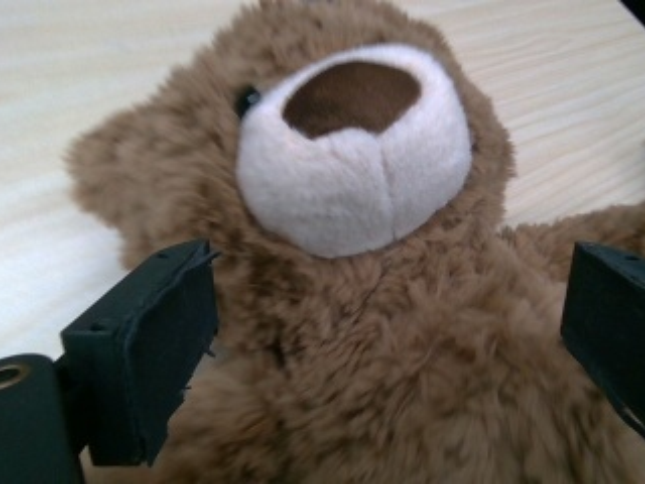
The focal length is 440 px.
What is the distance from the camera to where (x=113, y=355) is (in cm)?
6.6

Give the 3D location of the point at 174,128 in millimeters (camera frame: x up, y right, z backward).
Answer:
(38, -50, -151)

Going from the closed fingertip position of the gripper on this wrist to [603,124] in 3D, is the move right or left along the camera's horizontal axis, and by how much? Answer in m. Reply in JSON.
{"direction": "right", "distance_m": 0.178}

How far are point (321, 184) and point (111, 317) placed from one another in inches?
2.75

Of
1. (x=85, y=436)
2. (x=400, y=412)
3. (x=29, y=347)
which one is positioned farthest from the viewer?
(x=29, y=347)

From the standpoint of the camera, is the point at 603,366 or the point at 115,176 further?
the point at 115,176

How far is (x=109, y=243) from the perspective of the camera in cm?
20.5

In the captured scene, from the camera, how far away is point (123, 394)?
67 millimetres

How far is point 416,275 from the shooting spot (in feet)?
0.484

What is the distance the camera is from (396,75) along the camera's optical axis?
13.2cm

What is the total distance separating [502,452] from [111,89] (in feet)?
0.812

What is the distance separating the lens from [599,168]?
272 mm

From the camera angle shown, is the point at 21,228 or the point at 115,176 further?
the point at 21,228

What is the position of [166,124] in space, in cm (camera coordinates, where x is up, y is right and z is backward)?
(4.0, -5.3, -15.3)

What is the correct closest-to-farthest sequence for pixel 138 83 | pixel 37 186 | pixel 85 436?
pixel 85 436
pixel 37 186
pixel 138 83

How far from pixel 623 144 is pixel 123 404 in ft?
1.093

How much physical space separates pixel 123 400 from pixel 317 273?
0.083 meters

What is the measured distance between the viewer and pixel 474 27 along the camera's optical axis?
0.311 meters

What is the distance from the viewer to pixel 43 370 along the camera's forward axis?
0.064 m

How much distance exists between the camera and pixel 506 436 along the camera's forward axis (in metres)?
0.112

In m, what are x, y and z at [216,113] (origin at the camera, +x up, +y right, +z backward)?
(0.043, -0.035, -0.149)

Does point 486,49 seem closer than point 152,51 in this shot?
No

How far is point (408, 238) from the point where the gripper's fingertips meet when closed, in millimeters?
43

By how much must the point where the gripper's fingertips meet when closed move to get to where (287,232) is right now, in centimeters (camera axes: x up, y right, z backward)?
(1.0, -2.8, -2.6)

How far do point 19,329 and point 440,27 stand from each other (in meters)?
0.304

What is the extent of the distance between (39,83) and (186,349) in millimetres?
220

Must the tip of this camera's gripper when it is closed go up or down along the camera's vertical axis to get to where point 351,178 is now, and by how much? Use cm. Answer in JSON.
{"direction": "up", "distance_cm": 2.5}
